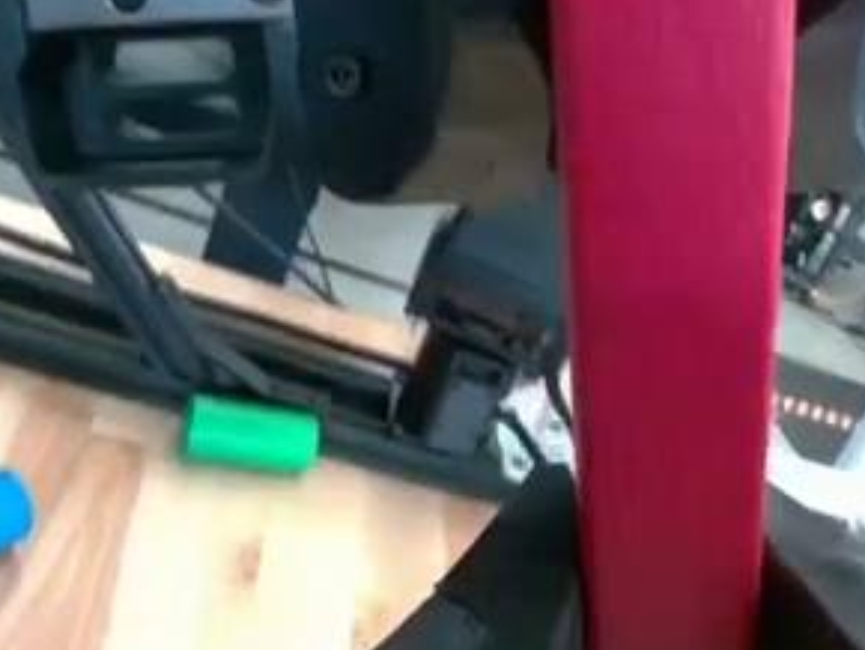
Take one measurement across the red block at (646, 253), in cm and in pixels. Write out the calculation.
Physical span ≈ 1.5 cm
Edges: (568, 253), (779, 253)
Span in the image = 779 - 568 = 211 px
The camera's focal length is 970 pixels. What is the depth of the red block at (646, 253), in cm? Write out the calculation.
Depth = focal length · physical span / span in the image = 970 · 1.5 / 211 = 6.9 cm
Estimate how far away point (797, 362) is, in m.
4.02
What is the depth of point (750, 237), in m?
0.07
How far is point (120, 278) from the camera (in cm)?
45.1
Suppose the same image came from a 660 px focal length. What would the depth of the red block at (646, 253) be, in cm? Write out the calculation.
Depth = focal length · physical span / span in the image = 660 · 1.5 / 211 = 4.7 cm
